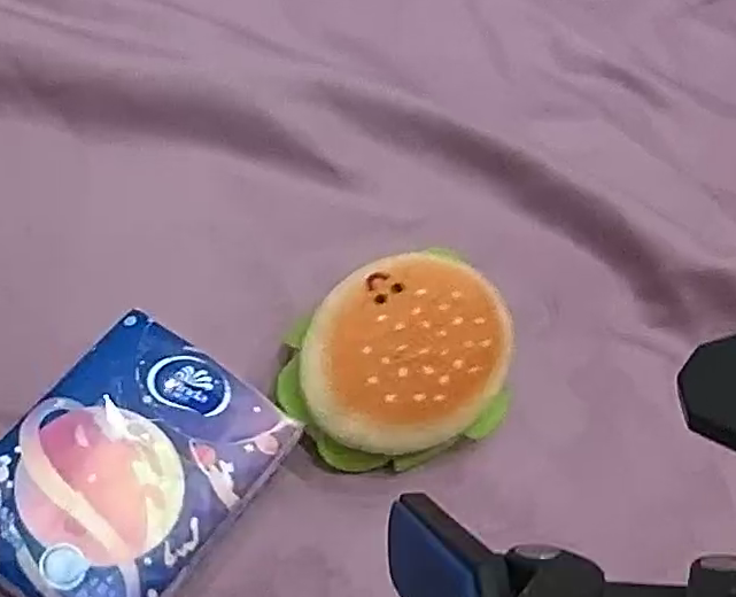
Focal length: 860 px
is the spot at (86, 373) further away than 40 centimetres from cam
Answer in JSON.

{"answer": false}

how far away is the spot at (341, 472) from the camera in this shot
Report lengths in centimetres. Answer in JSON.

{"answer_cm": 21.7}

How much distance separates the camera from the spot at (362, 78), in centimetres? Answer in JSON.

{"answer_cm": 27.6}

